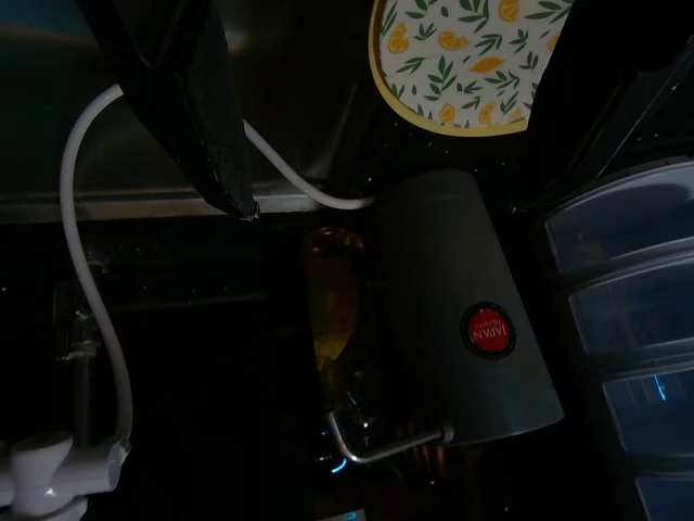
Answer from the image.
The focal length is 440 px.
The distance from the camera to the surface at (336, 331) exceeds that to the surface at (659, 92) by 37.8 centimeters.
The Euclidean distance from the surface at (483, 90) to the surface at (492, 354) measures 20.8 centimeters.
In this photo, of the surface at (348, 185) and the surface at (492, 354), the one closer to the camera is the surface at (492, 354).
From the surface at (659, 92) to the surface at (435, 259) it is 33.1 centimeters.
The camera's distance to the surface at (435, 259) comes out to 39.6 centimeters.
